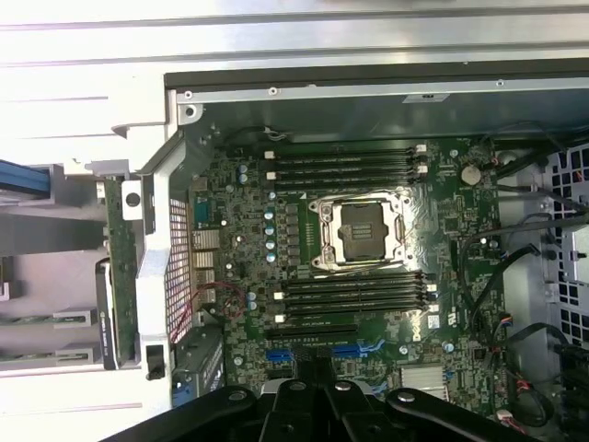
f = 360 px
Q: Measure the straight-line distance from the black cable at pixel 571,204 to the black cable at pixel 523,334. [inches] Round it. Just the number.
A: 5
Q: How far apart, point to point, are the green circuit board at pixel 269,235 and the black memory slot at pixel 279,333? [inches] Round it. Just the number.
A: 4
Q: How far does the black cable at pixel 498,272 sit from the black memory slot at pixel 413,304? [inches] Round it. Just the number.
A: 3
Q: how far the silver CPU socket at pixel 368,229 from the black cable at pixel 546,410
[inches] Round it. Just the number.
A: 10
